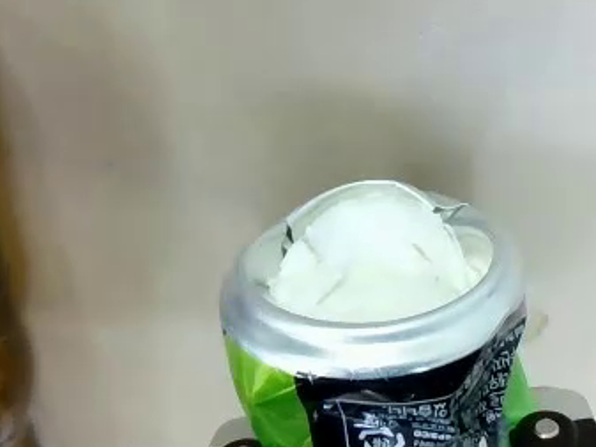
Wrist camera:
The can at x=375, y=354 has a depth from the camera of 10 centimetres.
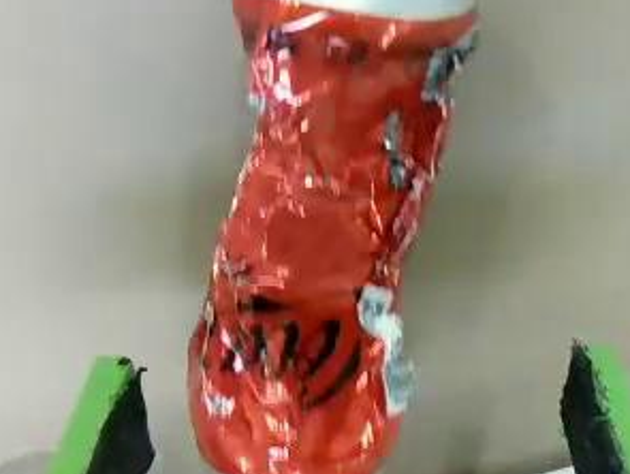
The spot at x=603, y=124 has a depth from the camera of 19 centimetres.
